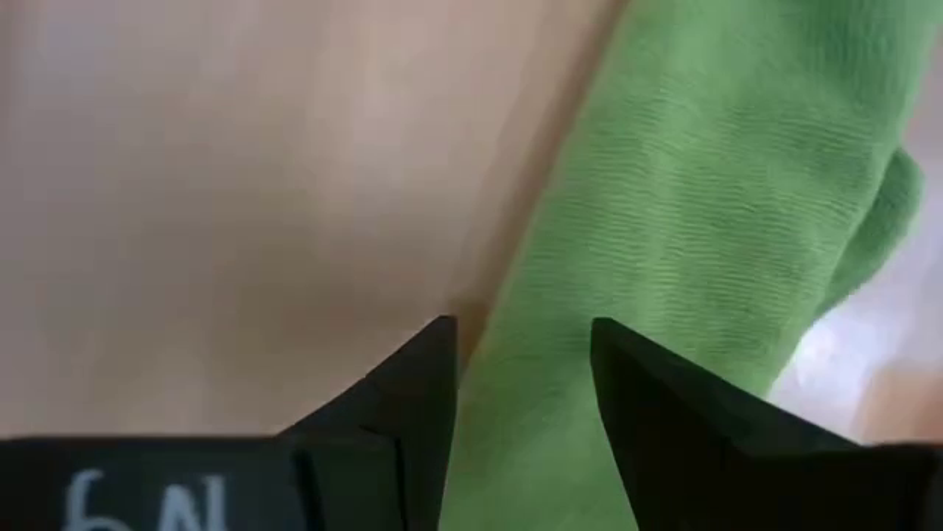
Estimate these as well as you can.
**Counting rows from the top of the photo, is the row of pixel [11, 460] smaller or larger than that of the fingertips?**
larger

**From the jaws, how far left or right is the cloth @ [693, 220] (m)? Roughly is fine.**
right by 0.05 meters

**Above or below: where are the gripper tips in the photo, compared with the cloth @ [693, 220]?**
below

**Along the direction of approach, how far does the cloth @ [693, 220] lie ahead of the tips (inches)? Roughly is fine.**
1 inch

